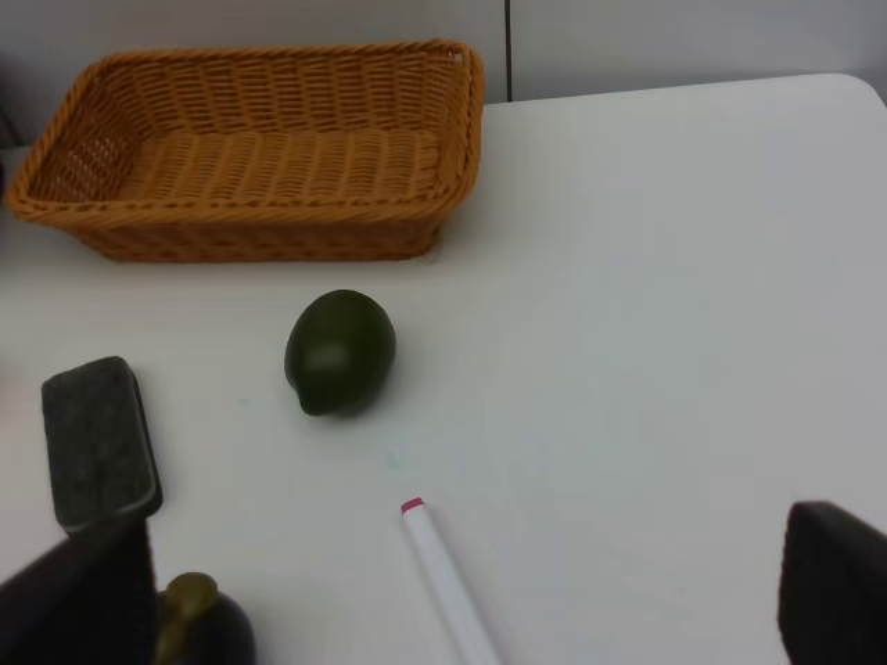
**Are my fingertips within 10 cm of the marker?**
No

